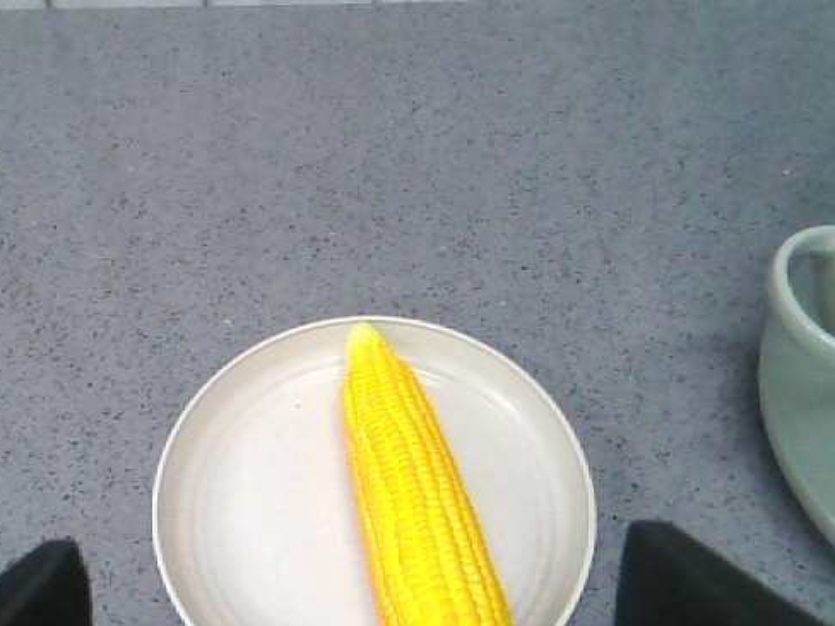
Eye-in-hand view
How far does the corn at x=442, y=606 sit from the gripper fingertips? Reply in plain English.
Close to 8.2 inches.
How far away along the pointing direction is the plate at x=259, y=555 from the gripper fingertips? Reply in plain English.
8.8 inches in the pointing direction.
Does aligning the hand with the plate at x=259, y=555 involve moving right? Reply YES or NO.
NO.
